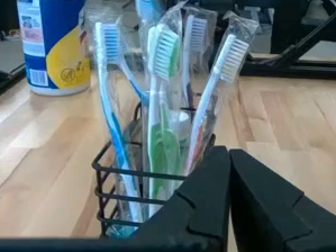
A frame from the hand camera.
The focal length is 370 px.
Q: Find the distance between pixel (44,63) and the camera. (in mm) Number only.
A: 599
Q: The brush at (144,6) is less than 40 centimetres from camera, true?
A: Yes
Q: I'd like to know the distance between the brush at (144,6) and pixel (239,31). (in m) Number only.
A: 0.072
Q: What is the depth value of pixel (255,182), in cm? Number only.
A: 8.1
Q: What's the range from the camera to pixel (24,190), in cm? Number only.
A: 39.7
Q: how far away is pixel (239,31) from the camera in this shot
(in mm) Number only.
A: 262
